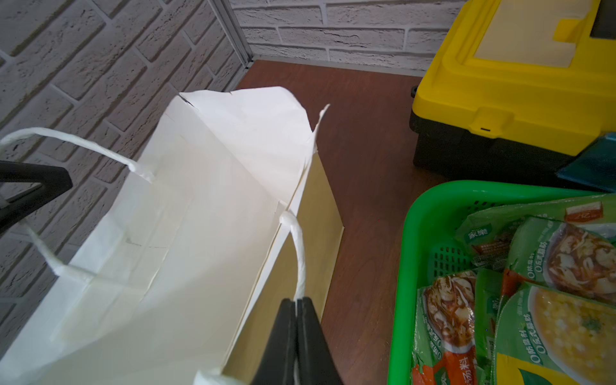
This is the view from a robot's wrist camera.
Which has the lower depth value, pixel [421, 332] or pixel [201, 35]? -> Pixel [421, 332].
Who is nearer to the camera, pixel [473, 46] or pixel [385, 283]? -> Pixel [473, 46].
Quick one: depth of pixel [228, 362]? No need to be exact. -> About 0.10 m.
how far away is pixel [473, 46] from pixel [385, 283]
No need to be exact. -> About 0.29 m.
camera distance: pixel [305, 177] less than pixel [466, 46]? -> Yes.
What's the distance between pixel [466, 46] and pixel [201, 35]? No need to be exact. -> About 0.61 m.
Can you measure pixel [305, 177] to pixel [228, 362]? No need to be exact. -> About 0.10 m.
